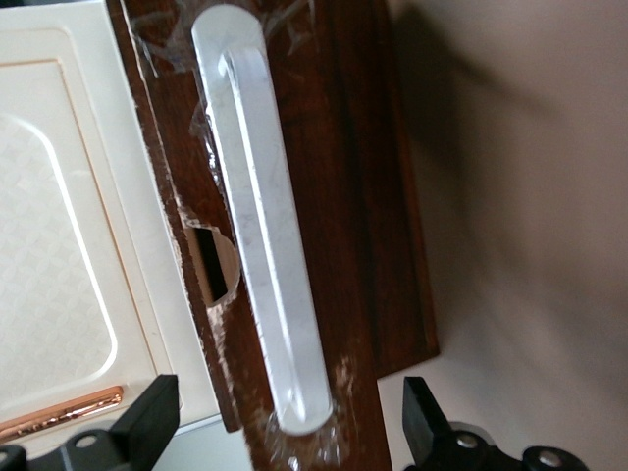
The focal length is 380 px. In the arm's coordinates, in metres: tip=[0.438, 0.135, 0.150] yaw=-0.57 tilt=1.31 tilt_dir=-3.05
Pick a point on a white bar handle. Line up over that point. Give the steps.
White bar handle: at (265, 226)
Spot straight below the gripper: (580, 267)
Error right in the picture ≈ -0.045 m
Error up in the picture ≈ 0.039 m
Picture right, in the arm's axes = (cos(yaw), sin(yaw)) = (cos(-0.57), sin(-0.57)) = (0.842, -0.540)
Picture up, in the arm's axes = (-sin(yaw), cos(yaw)) = (0.540, 0.842)
Move = error right · picture right + error up · picture up = -0.045 · (0.842, -0.540) + 0.039 · (0.540, 0.842) = (-0.017, 0.057) m
New position = tip + move = (0.438, 0.135) + (-0.017, 0.057) = (0.421, 0.192) m
Length of the move = √((-0.017)² + 0.057²) = 0.059 m
Lined up before the move (within 0.02 m)? 0.059 ≥ 0.02, so no
